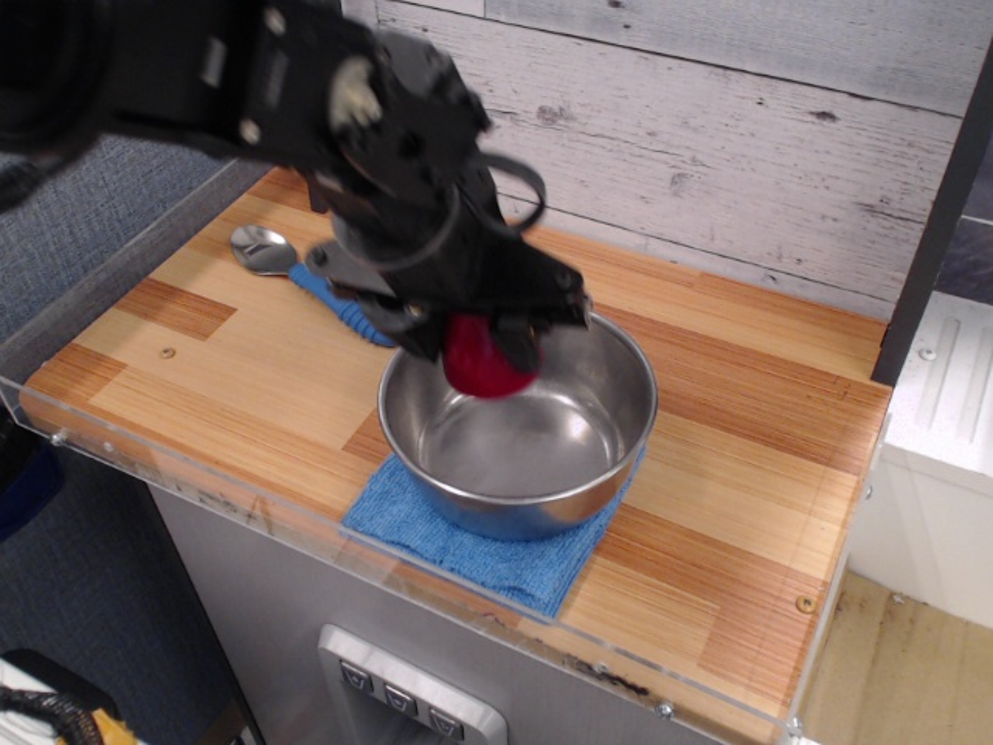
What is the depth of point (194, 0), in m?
0.17
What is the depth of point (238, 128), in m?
0.19
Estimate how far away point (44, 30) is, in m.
0.14
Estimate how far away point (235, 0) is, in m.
0.18
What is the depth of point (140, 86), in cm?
17.0
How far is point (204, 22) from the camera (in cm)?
17.8
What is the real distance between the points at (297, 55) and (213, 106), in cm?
2.1
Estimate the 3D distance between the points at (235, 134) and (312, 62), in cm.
2.3
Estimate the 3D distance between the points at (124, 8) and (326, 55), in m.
0.06
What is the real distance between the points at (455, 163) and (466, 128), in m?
0.01
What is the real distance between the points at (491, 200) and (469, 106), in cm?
7.1
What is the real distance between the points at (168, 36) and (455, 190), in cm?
10.8
